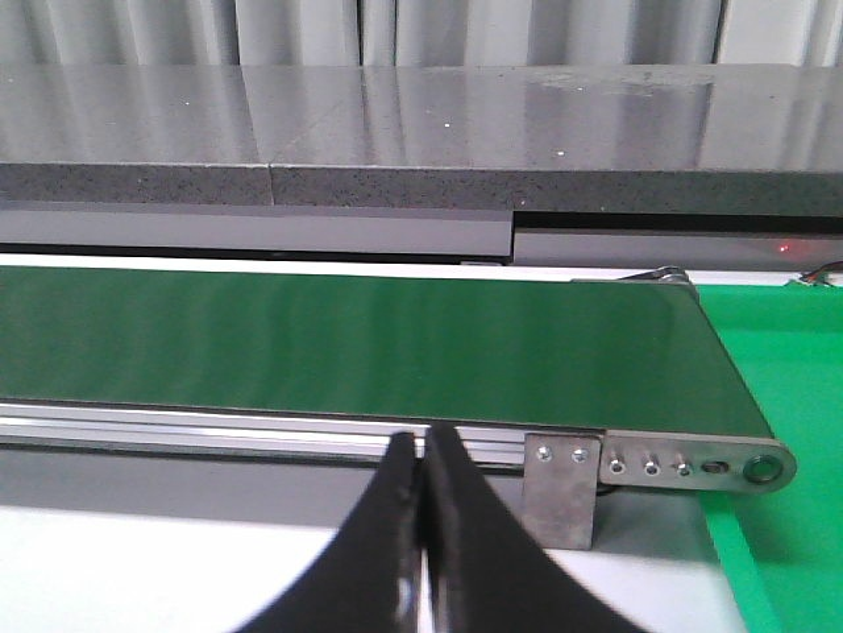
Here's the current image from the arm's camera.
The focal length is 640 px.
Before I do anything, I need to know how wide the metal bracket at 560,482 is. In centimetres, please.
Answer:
About 3.3 centimetres
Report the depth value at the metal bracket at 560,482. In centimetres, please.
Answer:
About 29.2 centimetres
